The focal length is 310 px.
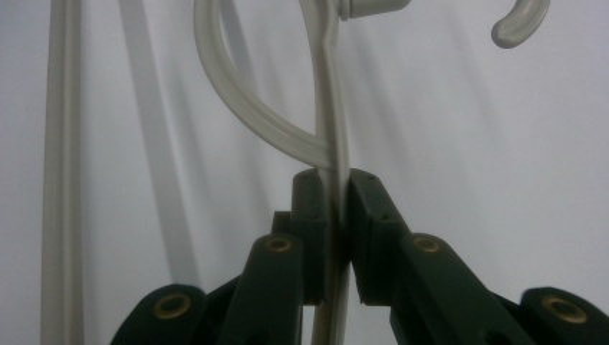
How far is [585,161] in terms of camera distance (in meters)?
0.224

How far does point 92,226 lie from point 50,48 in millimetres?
89

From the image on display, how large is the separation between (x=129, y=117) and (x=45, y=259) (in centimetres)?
7.2

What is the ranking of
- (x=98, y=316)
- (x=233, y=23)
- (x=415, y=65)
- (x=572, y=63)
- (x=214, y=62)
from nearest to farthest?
(x=214, y=62) → (x=98, y=316) → (x=233, y=23) → (x=415, y=65) → (x=572, y=63)

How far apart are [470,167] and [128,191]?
196 mm

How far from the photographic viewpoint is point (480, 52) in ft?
0.726

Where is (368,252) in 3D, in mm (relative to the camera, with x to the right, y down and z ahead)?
(15, 18, 71)

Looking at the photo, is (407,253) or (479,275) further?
(479,275)

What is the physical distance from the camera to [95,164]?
0.146 metres

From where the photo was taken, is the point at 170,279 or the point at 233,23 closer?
the point at 170,279

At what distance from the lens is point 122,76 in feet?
0.516

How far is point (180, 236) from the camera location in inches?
5.80

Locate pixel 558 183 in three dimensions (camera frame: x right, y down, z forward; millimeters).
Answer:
(175, 7, 213)

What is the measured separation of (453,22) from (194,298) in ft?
0.807

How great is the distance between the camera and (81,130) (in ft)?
0.484

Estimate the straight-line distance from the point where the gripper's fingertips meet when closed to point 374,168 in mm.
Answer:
76

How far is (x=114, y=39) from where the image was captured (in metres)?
0.160

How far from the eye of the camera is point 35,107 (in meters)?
0.145

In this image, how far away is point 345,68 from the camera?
0.190 m

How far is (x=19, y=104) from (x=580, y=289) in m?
0.331

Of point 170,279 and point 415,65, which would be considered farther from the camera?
point 415,65

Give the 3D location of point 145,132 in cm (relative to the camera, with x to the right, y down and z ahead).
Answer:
(-7.8, -2.0, 15.4)

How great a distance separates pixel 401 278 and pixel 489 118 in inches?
7.45

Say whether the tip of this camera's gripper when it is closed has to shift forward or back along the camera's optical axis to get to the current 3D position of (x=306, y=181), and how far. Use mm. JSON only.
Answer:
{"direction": "back", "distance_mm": 23}

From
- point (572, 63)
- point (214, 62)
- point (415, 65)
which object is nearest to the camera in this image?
point (214, 62)

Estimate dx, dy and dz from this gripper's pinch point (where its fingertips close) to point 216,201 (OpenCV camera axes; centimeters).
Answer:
(-5.2, 0.6, 4.3)

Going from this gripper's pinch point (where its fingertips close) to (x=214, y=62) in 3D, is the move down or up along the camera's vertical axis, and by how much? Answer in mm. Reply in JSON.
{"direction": "up", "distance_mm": 43}
